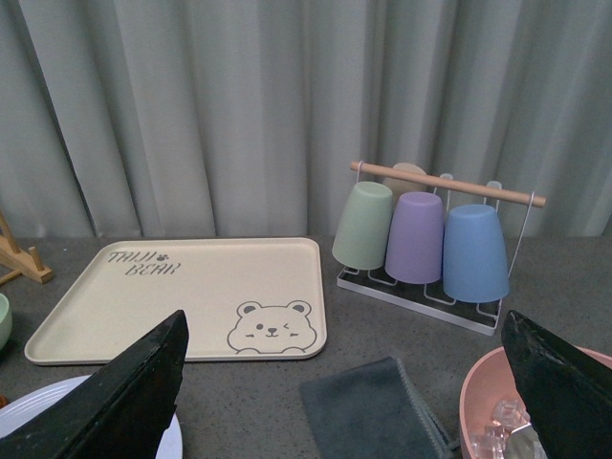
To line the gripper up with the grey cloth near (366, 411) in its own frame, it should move 2.1 inches to the right and 11.3 inches down.
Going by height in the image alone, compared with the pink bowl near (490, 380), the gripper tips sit higher.
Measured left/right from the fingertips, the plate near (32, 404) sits 11.3 inches to the left.
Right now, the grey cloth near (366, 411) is 13.4 inches from the gripper tips.
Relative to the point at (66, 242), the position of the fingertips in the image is lower.
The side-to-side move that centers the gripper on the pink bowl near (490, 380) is 6.3 inches to the right.
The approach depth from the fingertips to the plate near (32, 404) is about 6.6 inches.
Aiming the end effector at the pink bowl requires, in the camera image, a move down.
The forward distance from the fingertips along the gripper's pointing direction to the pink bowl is 6.2 inches.
